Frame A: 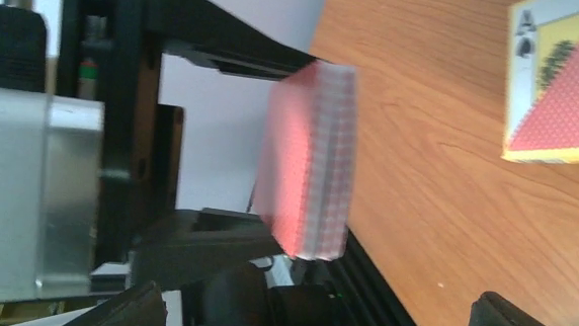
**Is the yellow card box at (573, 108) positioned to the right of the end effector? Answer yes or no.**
Yes.

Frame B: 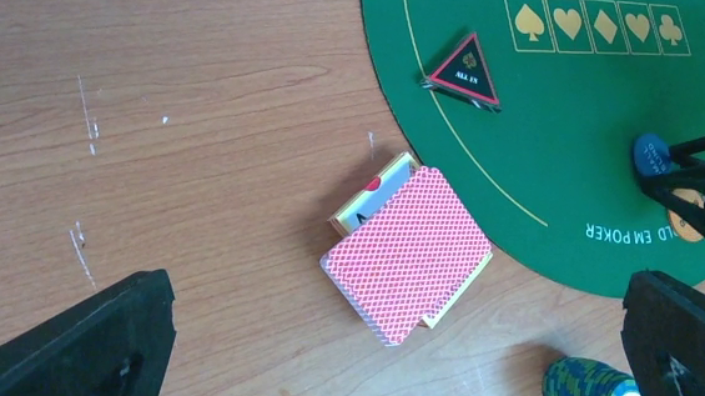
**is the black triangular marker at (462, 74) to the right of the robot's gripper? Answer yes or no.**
Yes.

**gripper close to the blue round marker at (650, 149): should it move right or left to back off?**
Left.

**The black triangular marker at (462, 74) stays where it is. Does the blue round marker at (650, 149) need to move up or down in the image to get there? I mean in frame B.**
Up.

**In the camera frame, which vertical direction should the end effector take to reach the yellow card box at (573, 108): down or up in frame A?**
Up.

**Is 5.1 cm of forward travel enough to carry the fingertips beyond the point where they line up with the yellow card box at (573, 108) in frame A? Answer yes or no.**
No.

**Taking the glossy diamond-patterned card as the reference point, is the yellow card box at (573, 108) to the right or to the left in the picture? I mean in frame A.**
Right.

